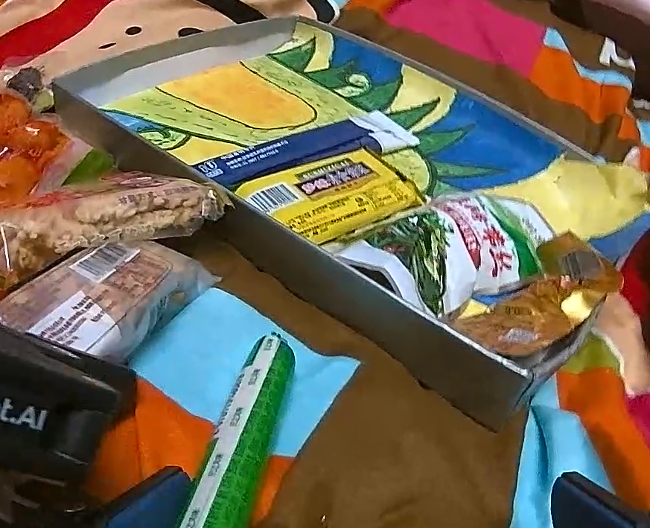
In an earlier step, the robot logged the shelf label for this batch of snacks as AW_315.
Query: Which is closer to the camera if you compare the surface at (x=633, y=348) and the green sausage stick at (x=237, y=471)?
Result: the green sausage stick at (x=237, y=471)
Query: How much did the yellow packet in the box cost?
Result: Can't tell from the photo
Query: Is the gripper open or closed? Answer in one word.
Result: Open
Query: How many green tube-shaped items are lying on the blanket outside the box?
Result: There is one green tube-shaped item on the blanket.
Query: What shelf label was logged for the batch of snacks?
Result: The shelf label logged was AW_315.
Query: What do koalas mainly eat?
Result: Eucalyptus leaves
